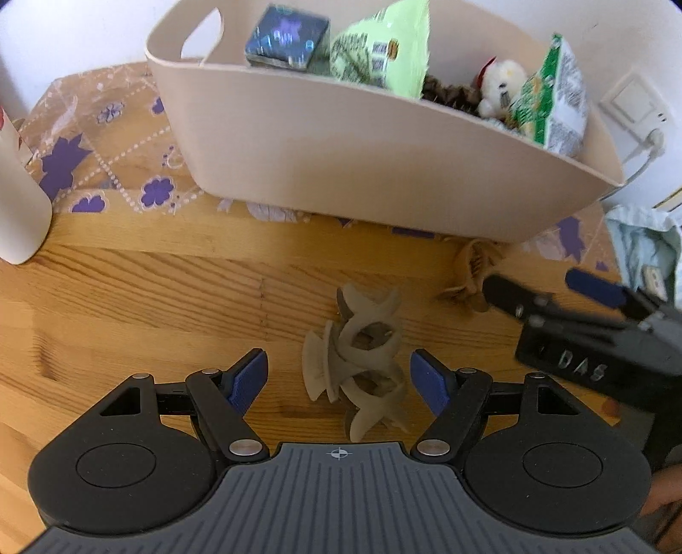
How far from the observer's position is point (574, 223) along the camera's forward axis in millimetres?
237

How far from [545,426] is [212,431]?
0.08 metres

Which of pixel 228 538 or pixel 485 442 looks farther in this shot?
pixel 485 442

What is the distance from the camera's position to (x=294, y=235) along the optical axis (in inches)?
7.94

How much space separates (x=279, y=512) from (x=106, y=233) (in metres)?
0.22

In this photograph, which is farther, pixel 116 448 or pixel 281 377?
pixel 281 377

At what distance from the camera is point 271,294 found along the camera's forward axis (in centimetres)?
18.8

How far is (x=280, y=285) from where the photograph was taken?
0.626 ft

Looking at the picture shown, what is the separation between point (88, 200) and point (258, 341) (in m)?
0.18

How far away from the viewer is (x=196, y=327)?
0.17 metres

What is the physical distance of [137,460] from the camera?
0.157 ft

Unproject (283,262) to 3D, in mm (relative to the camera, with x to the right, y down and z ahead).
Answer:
(-41, -15, 195)

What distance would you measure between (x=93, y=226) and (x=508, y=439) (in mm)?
267

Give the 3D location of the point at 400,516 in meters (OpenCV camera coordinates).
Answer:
(0.009, 0.039, 0.042)

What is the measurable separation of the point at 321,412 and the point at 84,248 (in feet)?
0.67

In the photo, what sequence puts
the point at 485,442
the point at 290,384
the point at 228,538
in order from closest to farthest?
the point at 228,538
the point at 485,442
the point at 290,384

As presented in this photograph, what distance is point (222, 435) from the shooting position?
6.3 cm

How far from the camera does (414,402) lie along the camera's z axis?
17.9cm

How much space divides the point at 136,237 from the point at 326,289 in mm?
138

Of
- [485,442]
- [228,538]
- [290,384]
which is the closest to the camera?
[228,538]

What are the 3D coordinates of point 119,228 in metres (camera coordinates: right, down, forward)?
(-0.164, -0.042, 0.179)

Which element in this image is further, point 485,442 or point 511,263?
point 511,263

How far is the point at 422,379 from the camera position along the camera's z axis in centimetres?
12.0
